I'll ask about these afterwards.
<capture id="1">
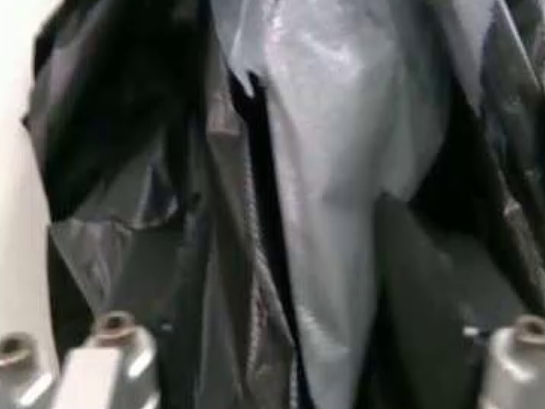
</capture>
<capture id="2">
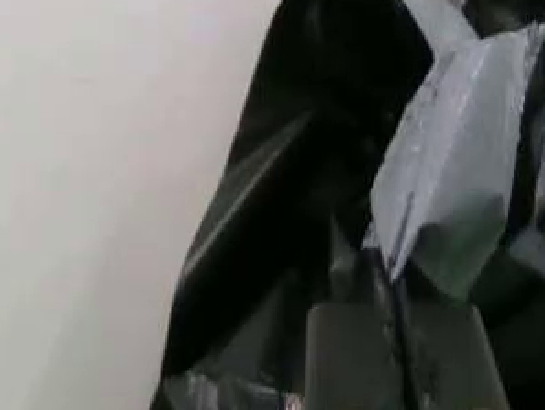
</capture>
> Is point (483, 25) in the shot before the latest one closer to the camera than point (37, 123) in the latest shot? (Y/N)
Y
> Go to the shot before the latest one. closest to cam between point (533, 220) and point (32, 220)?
Point (533, 220)
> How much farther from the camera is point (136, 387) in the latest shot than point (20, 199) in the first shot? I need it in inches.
2.7 in
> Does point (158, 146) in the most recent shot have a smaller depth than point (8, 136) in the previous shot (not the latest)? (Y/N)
N
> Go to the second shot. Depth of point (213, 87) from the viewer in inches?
10.6 in
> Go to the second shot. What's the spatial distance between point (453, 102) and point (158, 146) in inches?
6.3 in
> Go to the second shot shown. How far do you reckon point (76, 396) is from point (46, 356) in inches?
0.8 in
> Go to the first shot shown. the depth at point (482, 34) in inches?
5.0 in
